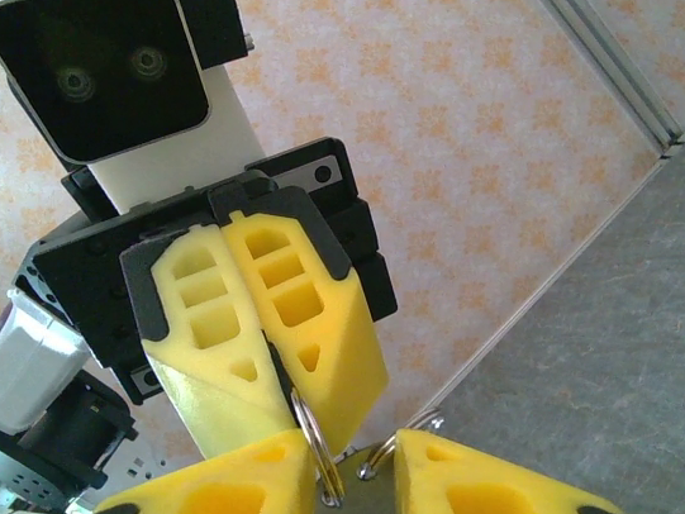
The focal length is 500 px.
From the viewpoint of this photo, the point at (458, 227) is 0.791 m away.
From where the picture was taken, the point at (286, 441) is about 0.083 m away.
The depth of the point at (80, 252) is 0.148 m.
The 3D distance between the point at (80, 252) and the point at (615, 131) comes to 0.848 m.
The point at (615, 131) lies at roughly 0.787 m from the camera.
